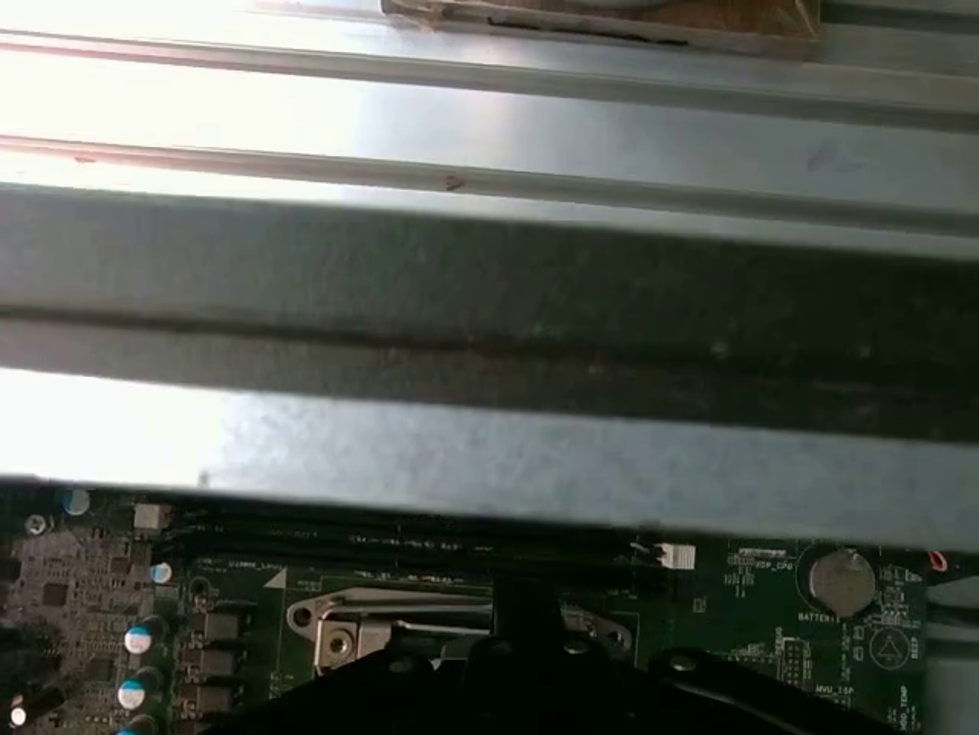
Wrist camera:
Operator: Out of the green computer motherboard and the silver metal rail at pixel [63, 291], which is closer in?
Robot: The silver metal rail
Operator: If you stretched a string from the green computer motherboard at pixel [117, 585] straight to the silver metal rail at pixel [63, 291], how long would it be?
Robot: 179 millimetres
